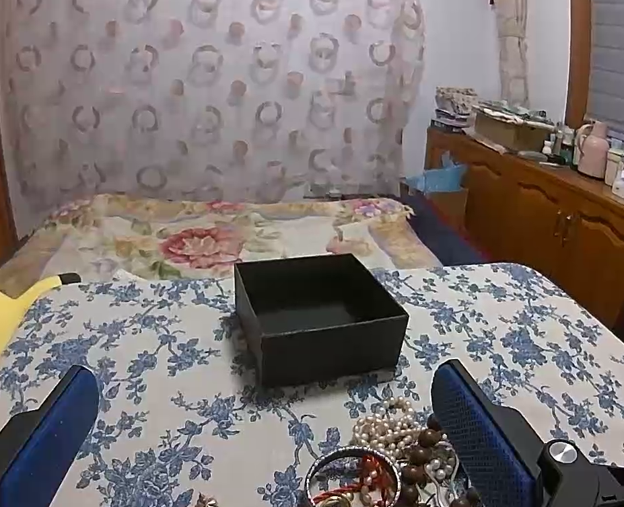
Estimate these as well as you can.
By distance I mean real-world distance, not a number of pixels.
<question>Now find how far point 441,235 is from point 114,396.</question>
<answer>1.28 meters</answer>
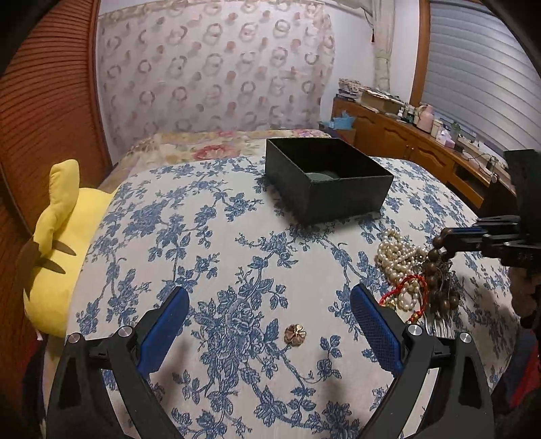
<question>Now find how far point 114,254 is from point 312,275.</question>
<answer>0.21 meters</answer>
